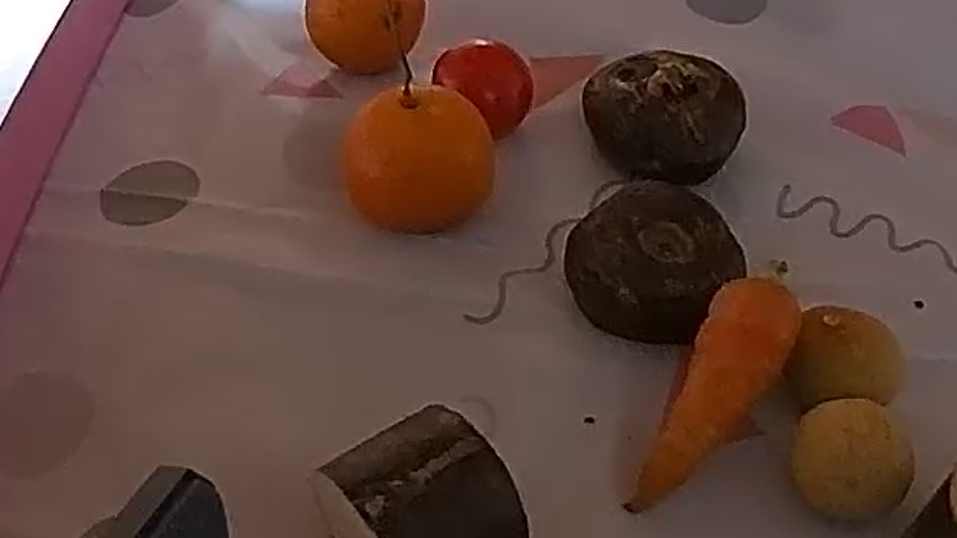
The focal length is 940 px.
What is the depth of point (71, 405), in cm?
19.5
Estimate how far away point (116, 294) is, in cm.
22.3
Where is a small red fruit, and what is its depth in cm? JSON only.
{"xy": [479, 69], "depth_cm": 27.3}
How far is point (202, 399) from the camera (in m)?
0.20
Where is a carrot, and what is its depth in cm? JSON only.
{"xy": [751, 324], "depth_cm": 20.0}
